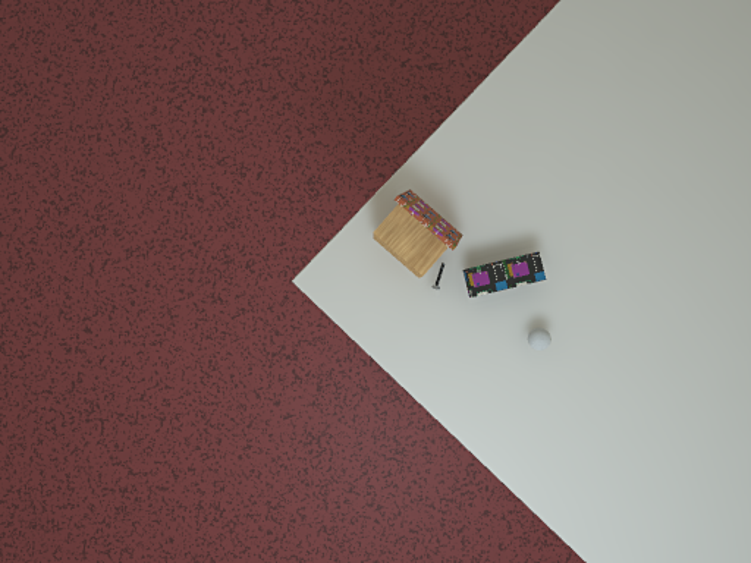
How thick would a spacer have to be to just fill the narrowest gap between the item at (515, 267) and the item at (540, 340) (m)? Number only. 0.085
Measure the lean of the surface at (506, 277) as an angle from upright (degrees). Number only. 90
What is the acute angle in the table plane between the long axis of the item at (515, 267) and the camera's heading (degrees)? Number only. 77
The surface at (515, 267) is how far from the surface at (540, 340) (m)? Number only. 0.143
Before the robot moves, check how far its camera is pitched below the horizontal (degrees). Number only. 88
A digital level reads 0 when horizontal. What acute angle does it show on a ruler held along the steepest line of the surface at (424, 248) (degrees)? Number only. 0
